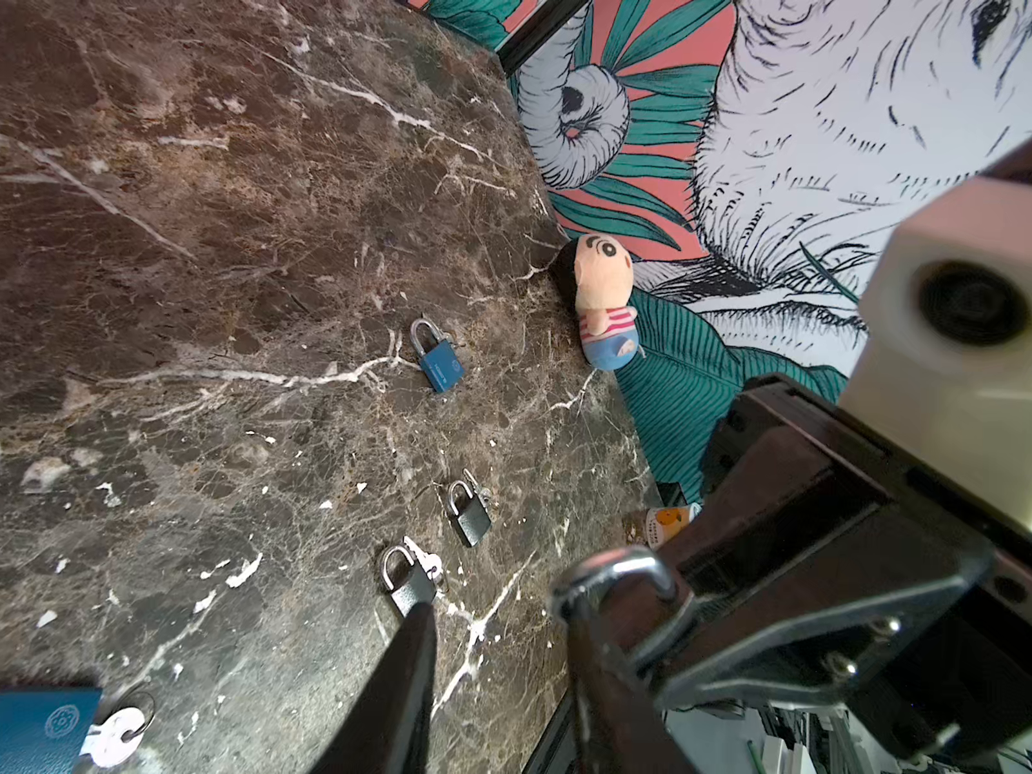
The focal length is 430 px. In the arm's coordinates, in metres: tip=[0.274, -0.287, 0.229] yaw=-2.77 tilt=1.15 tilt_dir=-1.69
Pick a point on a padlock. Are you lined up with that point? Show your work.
Padlock: pixel (471, 520)
Where the gripper would land if it went straight down: (189, 619)
Error right in the picture ≈ 0.189 m
Error up in the picture ≈ 0.066 m
Picture right, in the arm's axes = (cos(yaw), sin(yaw)) = (cos(-2.77), sin(-2.77)) = (-0.932, -0.363)
Picture up, in the arm's axes = (-sin(yaw), cos(yaw)) = (0.363, -0.932)
Move = error right × picture right + error up × picture up = 0.189 × (-0.932, -0.363) + 0.066 × (0.363, -0.932) = (-0.152, -0.130) m
Target = tip + move = (0.274, -0.287) + (-0.152, -0.130) = (0.122, -0.417) m
Length of the move = √((-0.152)² + (-0.130)²) = 0.200 m
Lined up (within 0.02 m)? 0.200 ≥ 0.02, so no
